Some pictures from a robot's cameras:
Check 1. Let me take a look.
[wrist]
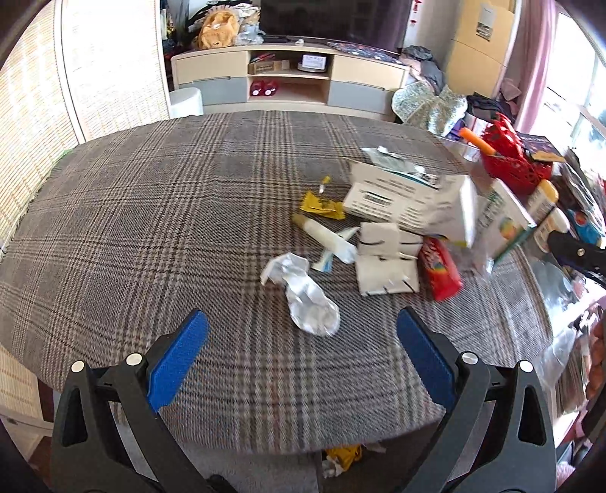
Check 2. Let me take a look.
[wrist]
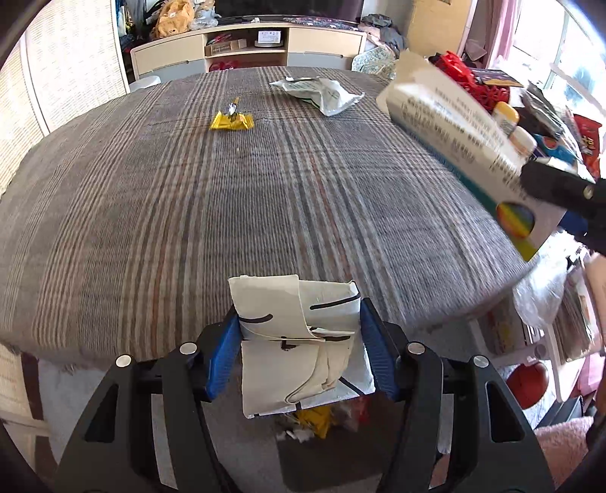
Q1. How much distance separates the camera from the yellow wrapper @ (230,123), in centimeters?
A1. 21.8 centimetres

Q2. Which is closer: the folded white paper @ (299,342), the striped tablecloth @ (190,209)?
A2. The folded white paper

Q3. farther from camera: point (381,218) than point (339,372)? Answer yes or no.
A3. Yes

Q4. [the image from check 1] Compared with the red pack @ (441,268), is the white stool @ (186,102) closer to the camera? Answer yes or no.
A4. No

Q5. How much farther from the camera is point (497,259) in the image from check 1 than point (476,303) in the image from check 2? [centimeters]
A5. 5.5 centimetres

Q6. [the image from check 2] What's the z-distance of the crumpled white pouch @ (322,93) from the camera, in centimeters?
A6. 25.6 centimetres

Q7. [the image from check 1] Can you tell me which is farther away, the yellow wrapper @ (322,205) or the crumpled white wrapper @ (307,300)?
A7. The yellow wrapper

